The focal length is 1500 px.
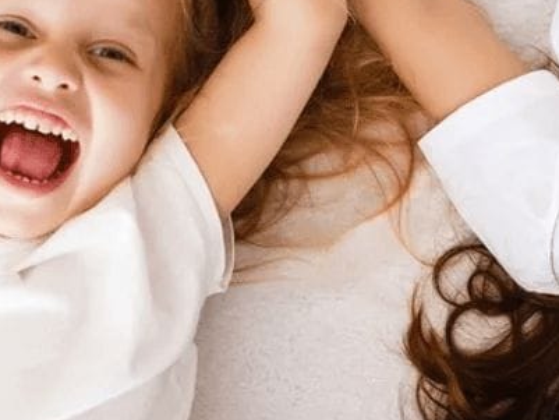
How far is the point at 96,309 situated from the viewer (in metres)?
1.15

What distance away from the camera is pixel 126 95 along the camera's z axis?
3.67ft

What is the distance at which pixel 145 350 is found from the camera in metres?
1.15

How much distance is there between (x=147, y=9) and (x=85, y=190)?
15cm

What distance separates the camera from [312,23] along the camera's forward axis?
1.15 m

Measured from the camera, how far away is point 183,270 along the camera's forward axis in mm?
1172

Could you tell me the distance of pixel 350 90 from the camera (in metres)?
1.26

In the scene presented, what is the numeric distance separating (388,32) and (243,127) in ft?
0.47

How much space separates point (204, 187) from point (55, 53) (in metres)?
0.16

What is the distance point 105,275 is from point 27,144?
11cm

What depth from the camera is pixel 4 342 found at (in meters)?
1.14

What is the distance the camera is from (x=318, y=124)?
1275mm

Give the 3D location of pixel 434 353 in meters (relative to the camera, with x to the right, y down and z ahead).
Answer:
(0.13, 0.12, 1.26)

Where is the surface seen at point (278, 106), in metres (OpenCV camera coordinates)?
(0.00, -0.08, 1.18)

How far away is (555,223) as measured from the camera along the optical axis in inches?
46.0

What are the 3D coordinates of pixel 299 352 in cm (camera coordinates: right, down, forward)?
(2, 12, 128)

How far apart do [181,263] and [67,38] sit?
194 millimetres

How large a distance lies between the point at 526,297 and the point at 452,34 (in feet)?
0.77
